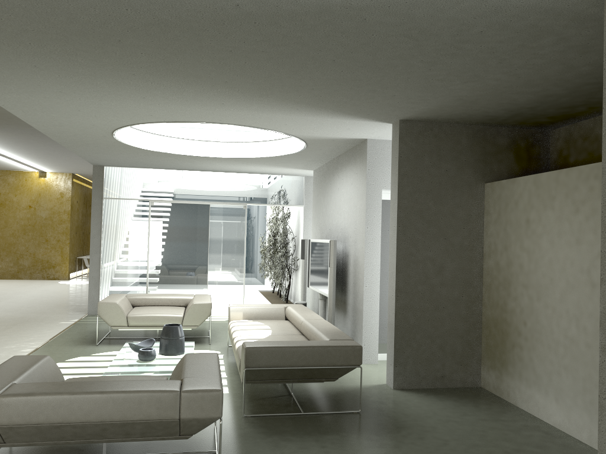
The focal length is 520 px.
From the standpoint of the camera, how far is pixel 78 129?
244 inches

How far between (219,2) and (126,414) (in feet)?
7.63

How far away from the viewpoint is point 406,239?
5.28 metres

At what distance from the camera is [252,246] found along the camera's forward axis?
52.9 ft

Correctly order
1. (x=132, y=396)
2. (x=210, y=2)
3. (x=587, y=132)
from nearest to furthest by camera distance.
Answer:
1. (x=210, y=2)
2. (x=132, y=396)
3. (x=587, y=132)

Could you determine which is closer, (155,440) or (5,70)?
(155,440)

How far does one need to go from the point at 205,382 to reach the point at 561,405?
2.87 meters

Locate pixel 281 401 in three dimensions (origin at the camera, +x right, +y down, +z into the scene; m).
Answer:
(-0.20, 1.58, 4.75)

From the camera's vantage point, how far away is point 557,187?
4319 millimetres

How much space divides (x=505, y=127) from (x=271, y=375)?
3.48m

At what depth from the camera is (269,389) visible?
509 cm

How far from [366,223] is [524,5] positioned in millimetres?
3787

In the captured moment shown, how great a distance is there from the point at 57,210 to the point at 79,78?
43.4ft

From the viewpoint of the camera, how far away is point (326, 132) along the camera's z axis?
6022 millimetres

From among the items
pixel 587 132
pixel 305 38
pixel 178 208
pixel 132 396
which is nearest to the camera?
pixel 132 396

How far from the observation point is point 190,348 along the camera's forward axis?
233 inches

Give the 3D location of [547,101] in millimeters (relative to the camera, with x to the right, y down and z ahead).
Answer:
(2073, -1068, 4458)

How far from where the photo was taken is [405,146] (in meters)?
5.29

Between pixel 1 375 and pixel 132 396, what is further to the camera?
pixel 1 375

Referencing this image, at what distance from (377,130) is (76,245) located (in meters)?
13.9

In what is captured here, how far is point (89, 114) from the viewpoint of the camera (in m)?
5.42

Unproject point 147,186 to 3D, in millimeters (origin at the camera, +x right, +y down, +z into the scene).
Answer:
(-2859, -746, 9660)

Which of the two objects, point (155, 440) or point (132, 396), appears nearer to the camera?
point (132, 396)
